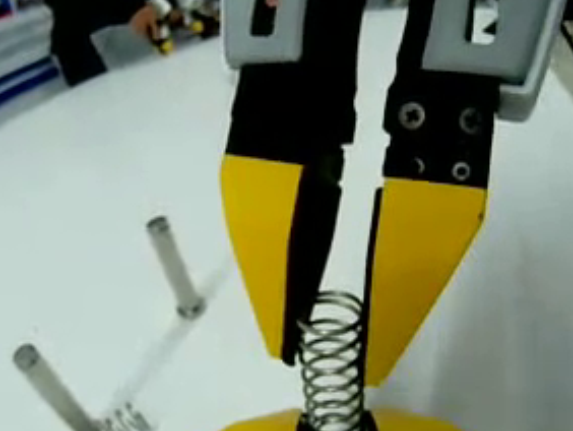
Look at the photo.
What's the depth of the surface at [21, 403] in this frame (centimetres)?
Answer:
18.2cm
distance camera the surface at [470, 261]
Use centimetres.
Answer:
22.3cm
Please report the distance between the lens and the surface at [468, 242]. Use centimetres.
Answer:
7.4cm
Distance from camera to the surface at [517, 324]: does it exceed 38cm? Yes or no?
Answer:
No
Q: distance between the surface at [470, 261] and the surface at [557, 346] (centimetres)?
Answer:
7.4cm
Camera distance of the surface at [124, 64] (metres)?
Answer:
1.235m
